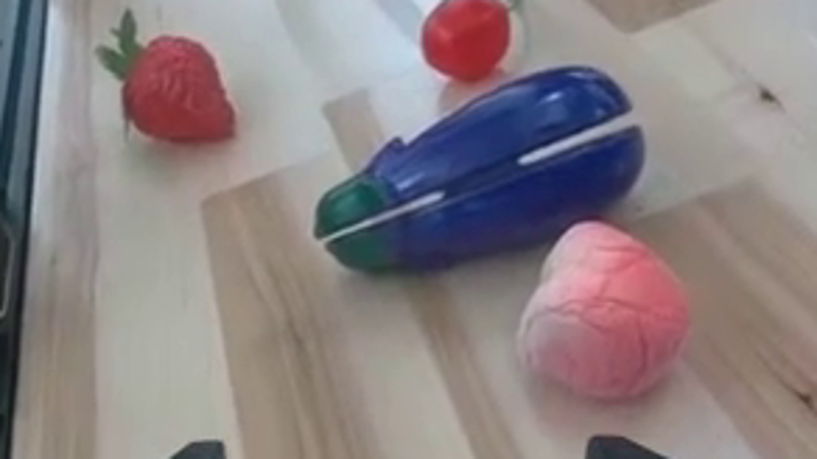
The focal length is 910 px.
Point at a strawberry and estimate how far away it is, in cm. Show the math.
Pixel: (172, 88)
Edges: (122, 102), (210, 59)
Size in pixels = sqrt((210 - 122)**2 + (102 - 59)**2) = 98 px
True size ~ 3.0 cm
Depth = focal length * true size / size in pixels = 910 * 3.0 / 98 = 27.9 cm
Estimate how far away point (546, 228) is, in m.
0.195
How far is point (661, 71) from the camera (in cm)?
23.9
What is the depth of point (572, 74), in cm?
19.4
